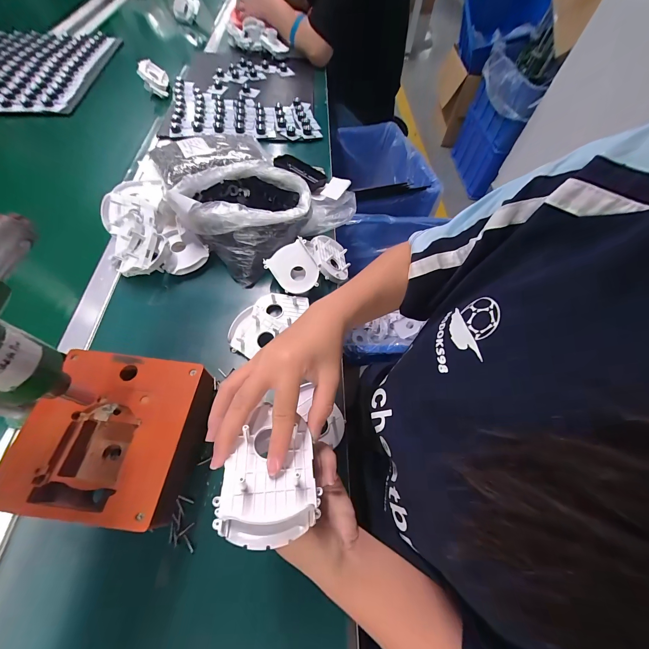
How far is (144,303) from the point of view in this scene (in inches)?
16.76

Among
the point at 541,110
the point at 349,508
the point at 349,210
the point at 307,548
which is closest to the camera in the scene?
the point at 307,548

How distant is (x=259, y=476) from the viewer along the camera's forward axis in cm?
20.2

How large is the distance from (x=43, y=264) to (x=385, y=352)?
1.03m

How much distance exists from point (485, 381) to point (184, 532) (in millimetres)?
329

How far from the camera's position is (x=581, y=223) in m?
0.18

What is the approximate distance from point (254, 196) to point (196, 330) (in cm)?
25.6

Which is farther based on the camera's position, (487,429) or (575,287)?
(487,429)

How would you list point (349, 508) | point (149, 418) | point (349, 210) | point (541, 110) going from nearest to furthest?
point (349, 508)
point (149, 418)
point (349, 210)
point (541, 110)

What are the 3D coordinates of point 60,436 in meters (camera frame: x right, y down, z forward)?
(-0.255, 0.108, 0.272)

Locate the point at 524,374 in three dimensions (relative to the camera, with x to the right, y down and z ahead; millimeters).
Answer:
(137, 34, 192)

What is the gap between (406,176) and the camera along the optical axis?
92.1cm

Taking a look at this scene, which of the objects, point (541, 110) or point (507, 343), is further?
point (541, 110)

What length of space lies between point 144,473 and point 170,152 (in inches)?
21.36

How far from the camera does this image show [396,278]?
34.5cm

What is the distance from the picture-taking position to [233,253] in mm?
433

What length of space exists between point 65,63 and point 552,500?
1271 millimetres

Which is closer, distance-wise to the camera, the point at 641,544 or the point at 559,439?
the point at 641,544

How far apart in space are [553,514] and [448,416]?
80 millimetres

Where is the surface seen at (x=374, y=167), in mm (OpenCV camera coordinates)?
(201, -635, 1137)

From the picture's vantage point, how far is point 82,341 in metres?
0.43

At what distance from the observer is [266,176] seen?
47.8cm

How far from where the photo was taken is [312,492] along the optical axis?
0.20 metres
